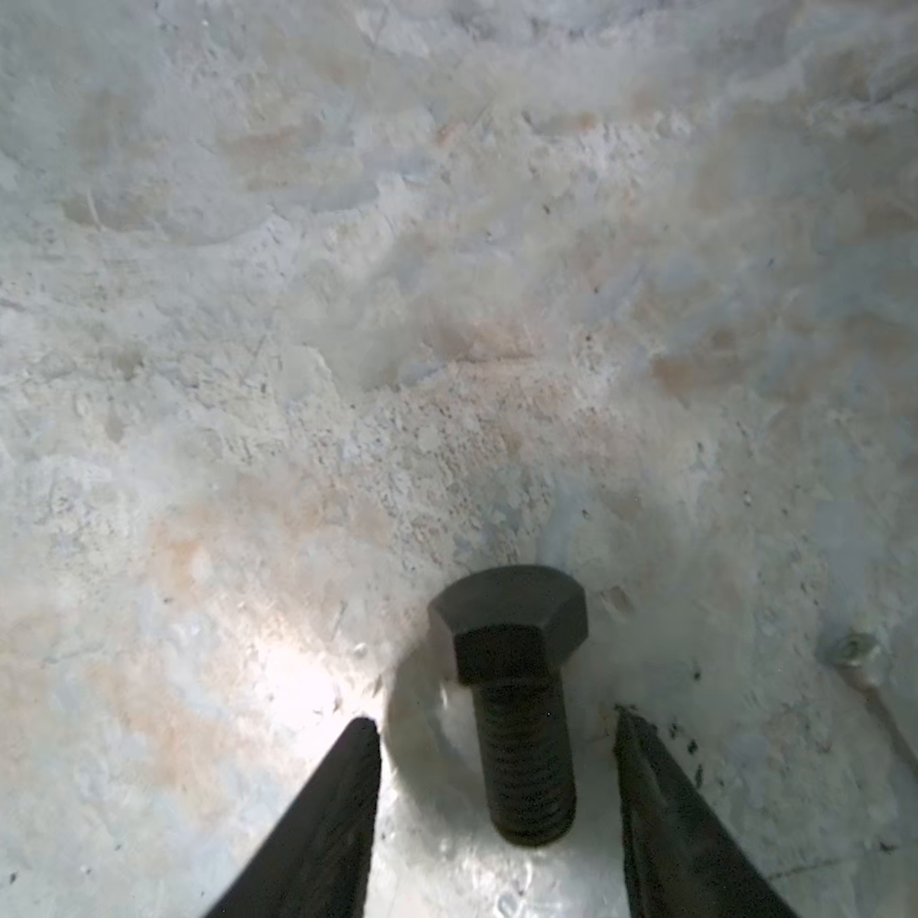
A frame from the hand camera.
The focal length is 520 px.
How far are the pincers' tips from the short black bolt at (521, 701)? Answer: ~17 millimeters.
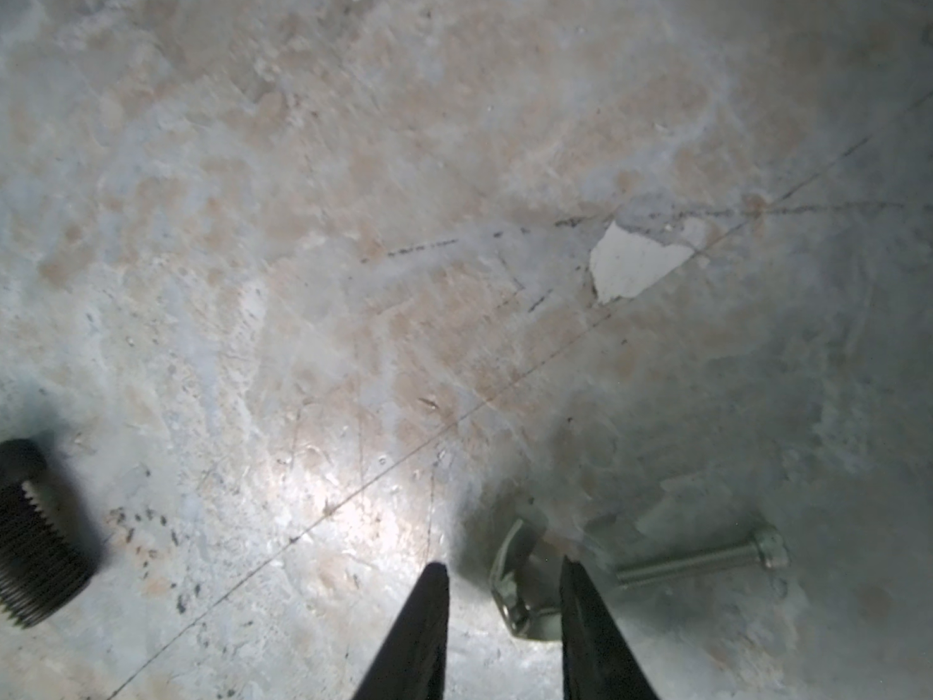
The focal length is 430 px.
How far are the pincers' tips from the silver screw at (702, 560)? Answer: ~49 millimeters.
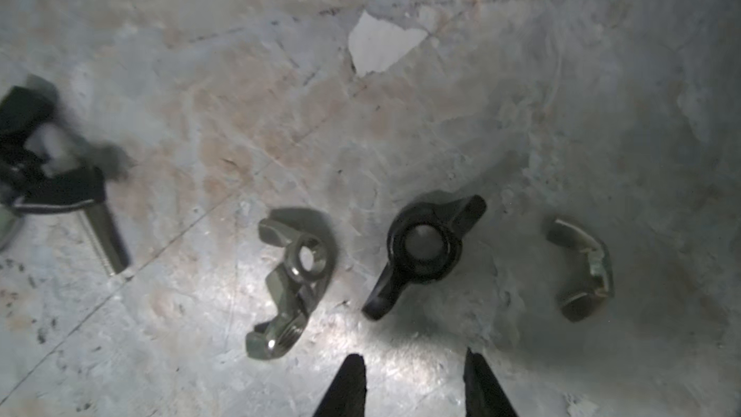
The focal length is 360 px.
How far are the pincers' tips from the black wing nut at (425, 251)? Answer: ~31 millimeters.
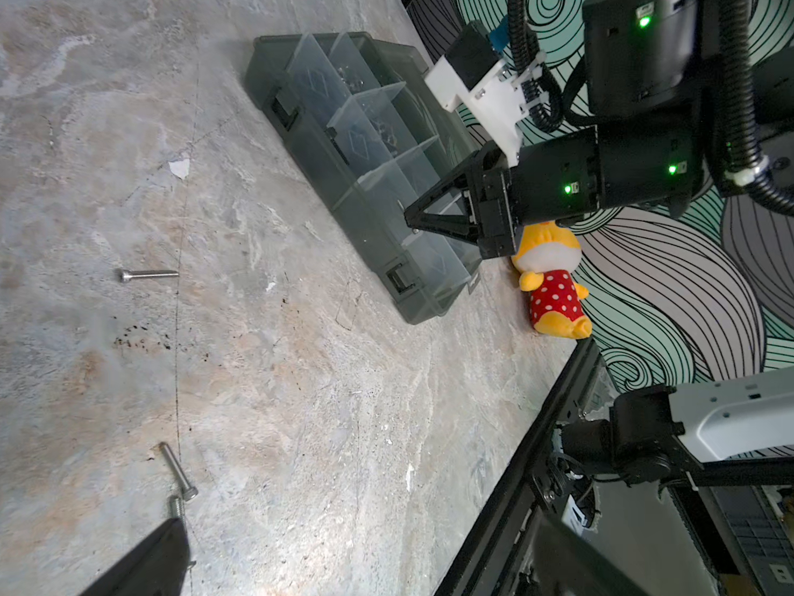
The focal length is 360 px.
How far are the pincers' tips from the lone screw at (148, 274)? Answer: ~228 millimeters.
